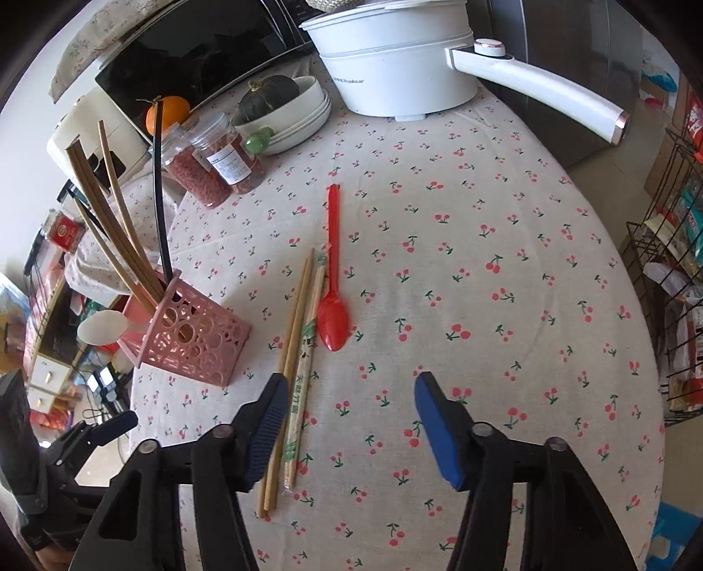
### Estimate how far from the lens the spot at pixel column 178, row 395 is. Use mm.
246 mm

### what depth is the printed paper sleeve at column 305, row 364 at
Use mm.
208 mm

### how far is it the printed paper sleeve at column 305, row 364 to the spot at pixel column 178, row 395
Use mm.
171 mm

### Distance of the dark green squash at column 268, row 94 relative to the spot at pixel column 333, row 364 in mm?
376 mm

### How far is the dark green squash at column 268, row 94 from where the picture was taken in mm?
285 mm

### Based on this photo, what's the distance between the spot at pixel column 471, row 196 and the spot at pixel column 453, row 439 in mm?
230 mm

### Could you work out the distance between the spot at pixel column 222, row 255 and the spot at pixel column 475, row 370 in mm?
302 mm

